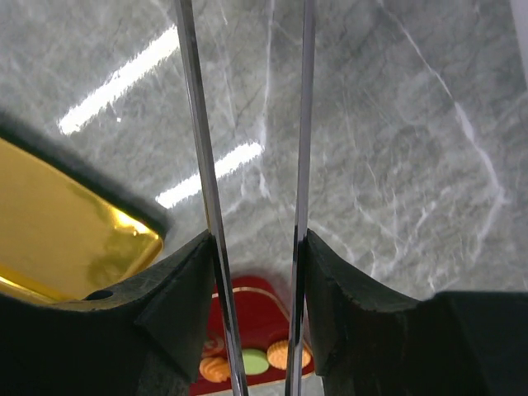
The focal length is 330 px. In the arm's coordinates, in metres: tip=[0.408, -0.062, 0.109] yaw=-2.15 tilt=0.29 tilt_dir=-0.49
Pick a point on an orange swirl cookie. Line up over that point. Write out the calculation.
Orange swirl cookie: pixel (277, 352)
Spot straight below the gripper: (267, 149)
Error right in the image ~ 0.010 m
Error up in the image ~ -0.238 m
Image right, in the arm's axes = (cos(yaw), sin(yaw)) = (cos(-2.15), sin(-2.15)) = (-0.547, -0.837)
Image up, in the arm's axes = (-sin(yaw), cos(yaw)) = (0.837, -0.547)
Move = error right * image right + error up * image up = 0.010 * (-0.547, -0.837) + (-0.238) * (0.837, -0.547) = (-0.205, 0.122) m
New position = tip + move = (0.408, -0.062) + (-0.205, 0.122) = (0.203, 0.060) m
Distance to move = sqrt((-0.205)**2 + 0.122**2) = 0.239 m
Already lined up (within 0.02 m)? 0.239 >= 0.02, so no
